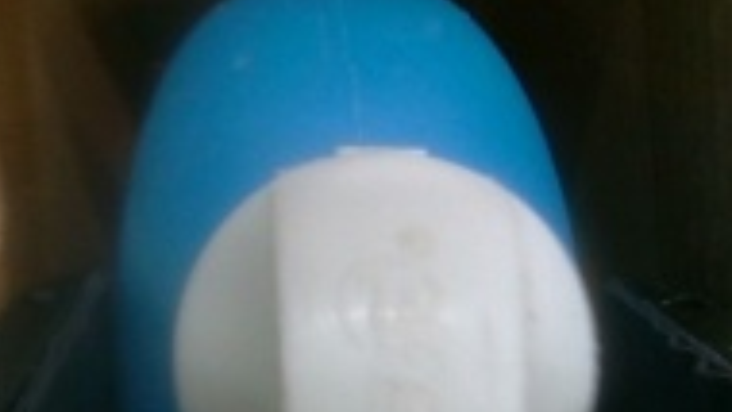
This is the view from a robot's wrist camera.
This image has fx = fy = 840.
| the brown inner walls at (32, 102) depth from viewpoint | 4.5 in |
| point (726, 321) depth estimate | 3.4 in |
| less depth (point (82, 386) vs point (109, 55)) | point (82, 386) |
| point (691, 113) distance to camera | 4.6 in |
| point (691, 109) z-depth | 4.6 in |
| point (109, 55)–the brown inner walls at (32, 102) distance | 2.4 in |
